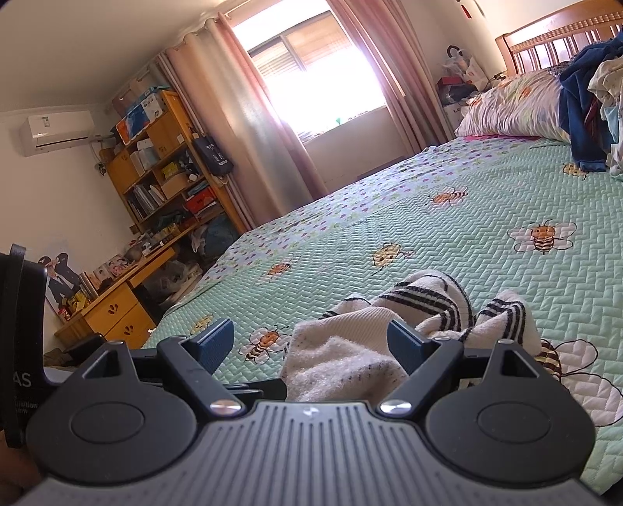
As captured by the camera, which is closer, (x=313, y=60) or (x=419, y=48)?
(x=419, y=48)

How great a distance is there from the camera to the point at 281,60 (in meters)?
2.883

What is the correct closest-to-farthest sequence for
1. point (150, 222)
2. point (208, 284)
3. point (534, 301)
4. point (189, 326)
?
point (534, 301), point (189, 326), point (208, 284), point (150, 222)

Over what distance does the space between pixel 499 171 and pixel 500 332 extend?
787mm

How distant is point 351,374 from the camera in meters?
0.244

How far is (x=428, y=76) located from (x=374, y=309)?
2627 mm

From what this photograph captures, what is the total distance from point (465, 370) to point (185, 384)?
8.3 cm

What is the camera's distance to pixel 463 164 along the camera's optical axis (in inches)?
42.19

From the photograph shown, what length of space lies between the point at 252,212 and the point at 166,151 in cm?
106.7

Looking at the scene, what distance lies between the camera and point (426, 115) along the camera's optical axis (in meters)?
2.335

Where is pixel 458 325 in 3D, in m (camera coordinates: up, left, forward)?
(-0.075, -0.146, 0.260)

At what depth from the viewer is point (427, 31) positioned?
2.032 meters

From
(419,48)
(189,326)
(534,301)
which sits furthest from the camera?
(419,48)

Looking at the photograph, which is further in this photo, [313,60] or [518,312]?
[313,60]

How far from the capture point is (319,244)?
103.1 cm

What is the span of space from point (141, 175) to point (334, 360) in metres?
2.946

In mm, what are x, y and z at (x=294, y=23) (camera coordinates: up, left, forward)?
(2738, 232, 2677)

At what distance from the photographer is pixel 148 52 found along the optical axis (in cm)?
213.3

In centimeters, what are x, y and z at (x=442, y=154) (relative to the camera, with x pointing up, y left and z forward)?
(53.0, -70.5, 141.4)

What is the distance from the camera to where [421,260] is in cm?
59.0

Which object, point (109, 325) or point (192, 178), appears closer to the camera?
point (109, 325)

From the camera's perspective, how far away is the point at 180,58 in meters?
2.302

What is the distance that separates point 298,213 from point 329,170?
3.681ft
